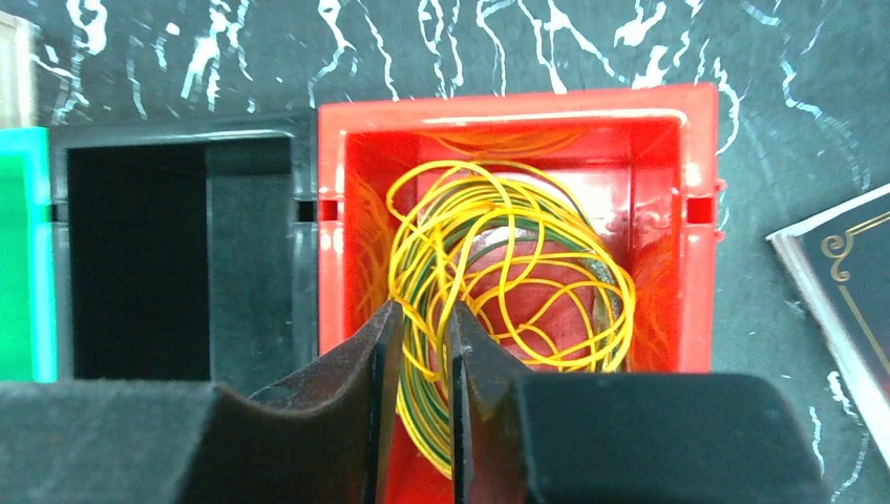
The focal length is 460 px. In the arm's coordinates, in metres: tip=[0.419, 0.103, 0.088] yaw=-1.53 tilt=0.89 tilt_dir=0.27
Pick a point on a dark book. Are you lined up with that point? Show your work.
Dark book: at (832, 247)
Where the gripper would land if it went straight down: (452, 297)
Offset right in the image: about 0.142 m
Offset up in the image: about 0.020 m
Image right, in the arm's axes = (cos(yaw), sin(yaw)) = (cos(-1.53), sin(-1.53)) = (0.041, -0.999)
Image up, in the arm's axes = (-sin(yaw), cos(yaw)) = (0.999, 0.041)
Move = offset right * image right + offset up * image up = 0.142 * (0.041, -0.999) + 0.020 * (0.999, 0.041) = (0.026, -0.141) m
Goal = tip + move = (0.419, 0.103) + (0.026, -0.141) = (0.445, -0.038) m
Length of the move = sqrt(0.026^2 + (-0.141)^2) = 0.143 m
Lined up (within 0.02 m)? 0.143 >= 0.02, so no
